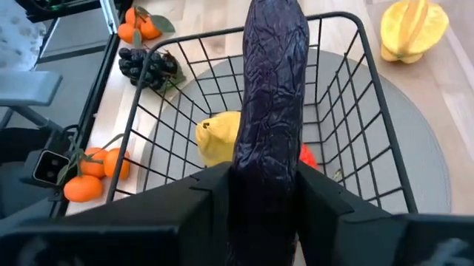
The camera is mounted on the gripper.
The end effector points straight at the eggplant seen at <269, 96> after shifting 1 mm to the right and 37 mm up.
